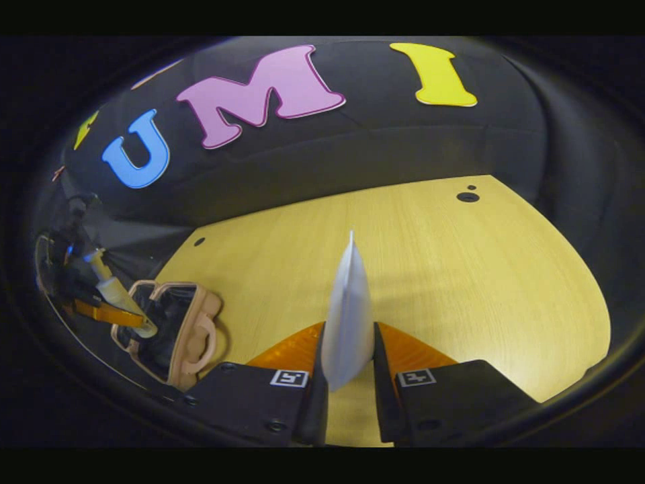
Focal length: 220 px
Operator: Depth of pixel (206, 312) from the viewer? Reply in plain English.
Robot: I'd say 337 mm.
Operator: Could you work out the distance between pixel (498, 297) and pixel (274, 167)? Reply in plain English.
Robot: Close to 599 mm.
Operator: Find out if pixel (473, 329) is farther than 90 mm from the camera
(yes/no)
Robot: Yes
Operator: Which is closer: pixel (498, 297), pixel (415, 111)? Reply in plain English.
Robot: Pixel (498, 297), by the look of it.
